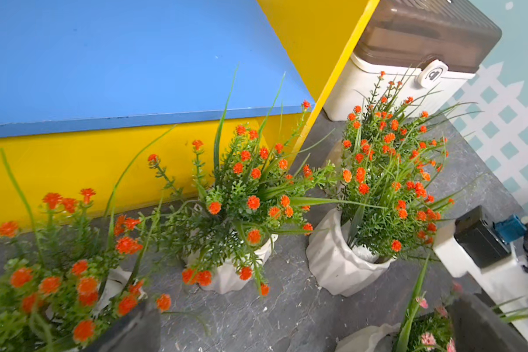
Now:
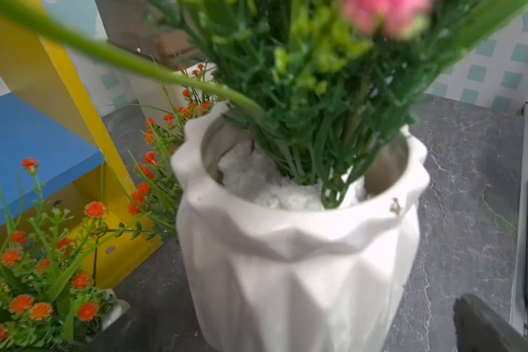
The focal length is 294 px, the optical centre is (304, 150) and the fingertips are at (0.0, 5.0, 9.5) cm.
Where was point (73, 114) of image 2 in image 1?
[318, 71]
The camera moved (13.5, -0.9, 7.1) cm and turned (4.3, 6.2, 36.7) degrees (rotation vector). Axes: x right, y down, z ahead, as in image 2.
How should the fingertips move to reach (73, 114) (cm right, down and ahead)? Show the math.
Same point in image 1: (318, 71)
Lens distortion: small
Without the rotation = (318, 71) rotated by (-4.3, -6.2, -36.7) degrees = (245, 109)
Shift in x = 245 − 73 = 172 px
Pixels from centre = 245 − 304 = -59 px
Depth = (focal length × move right − pixels from centre × move ahead) ÷ shift = (294 × 13.5 − (-59) × 7.1) ÷ 172 = (3969 − (-418.9)) ÷ 172 = 4387.9 ÷ 172 = 25.5 cm
Right of the camera ≈ -20.2 cm
Down from the camera ≈ -3.0 cm
From the fingertips = (right, down, depth) − fingertips = (-20.2, -3.0, 25.5) − (0.0, 5.0, 9.5) = (-20.2, -8.0, 16.0) cm
Between the fingers? no
